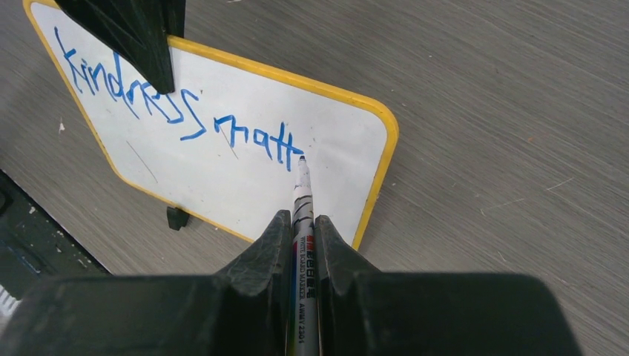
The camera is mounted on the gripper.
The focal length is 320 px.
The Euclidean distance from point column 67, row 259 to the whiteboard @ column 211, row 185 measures 26 cm.
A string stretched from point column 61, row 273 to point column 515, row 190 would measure 55 cm.
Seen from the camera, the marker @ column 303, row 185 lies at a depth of 16 cm.
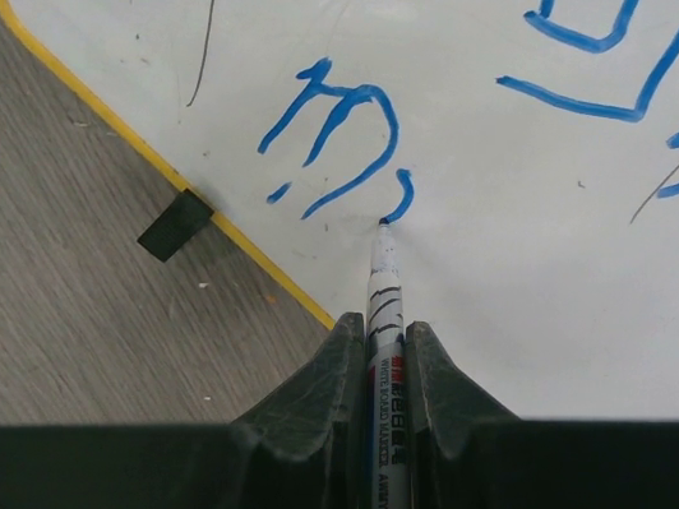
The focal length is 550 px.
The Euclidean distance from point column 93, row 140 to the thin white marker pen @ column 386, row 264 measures 13 cm.
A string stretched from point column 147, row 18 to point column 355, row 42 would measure 7 cm.
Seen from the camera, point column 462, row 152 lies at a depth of 16 cm.
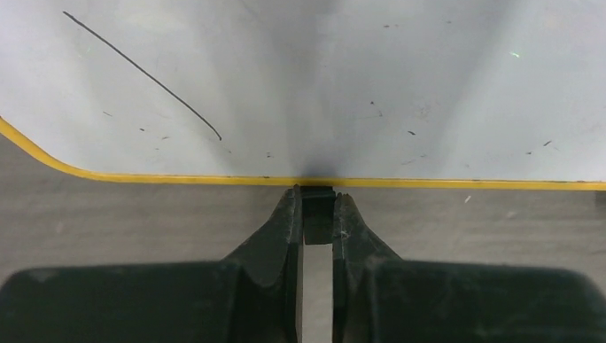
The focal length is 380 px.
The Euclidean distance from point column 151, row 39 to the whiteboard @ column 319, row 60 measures 5 cm.
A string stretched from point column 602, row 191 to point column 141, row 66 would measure 19 cm.
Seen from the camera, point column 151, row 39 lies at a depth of 10 cm.
